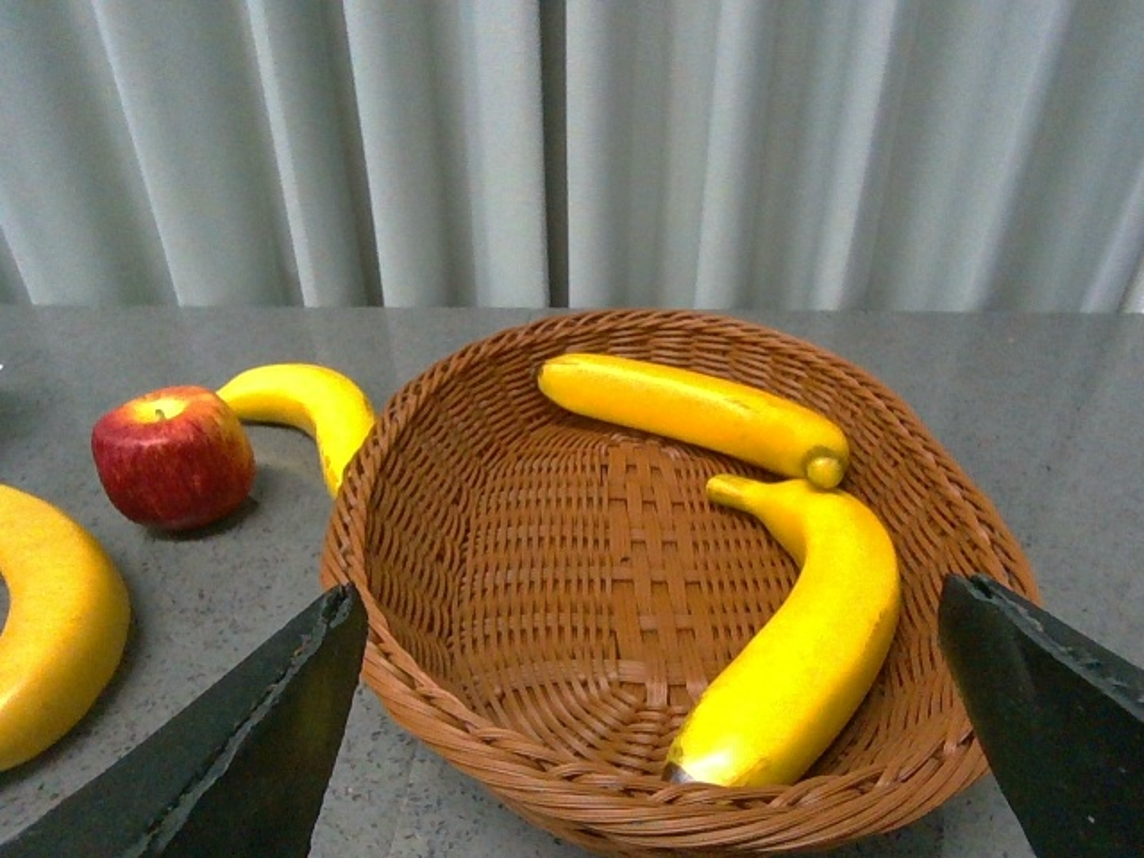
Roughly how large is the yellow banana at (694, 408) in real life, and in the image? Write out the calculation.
True span ~ 17.4 cm
Edge pixels: (544, 363), (848, 455)
Span in pixels = sqrt((848 - 544)**2 + (455 - 363)**2) = 318 px
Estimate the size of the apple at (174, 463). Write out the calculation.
True span ~ 7.1 cm
Edge pixels: (147, 393), (200, 526)
Span in pixels = sqrt((200 - 147)**2 + (526 - 393)**2) = 143 px
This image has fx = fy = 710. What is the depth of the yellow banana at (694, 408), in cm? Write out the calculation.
Depth = focal length * true span / span in pixels = 710 * 17.4 / 318 = 38.8 cm
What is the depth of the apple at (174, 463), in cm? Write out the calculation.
Depth = focal length * true span / span in pixels = 710 * 7.1 / 143 = 35.3 cm
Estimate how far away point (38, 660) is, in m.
0.246
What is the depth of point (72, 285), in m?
0.665
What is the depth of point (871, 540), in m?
0.280
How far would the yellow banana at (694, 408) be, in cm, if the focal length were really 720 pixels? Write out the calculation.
Depth = focal length * true span / span in pixels = 720 * 17.4 / 318 = 39.4 cm
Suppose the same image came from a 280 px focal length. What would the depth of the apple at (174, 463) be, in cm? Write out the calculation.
Depth = focal length * true span / span in pixels = 280 * 7.1 / 143 = 13.9 cm
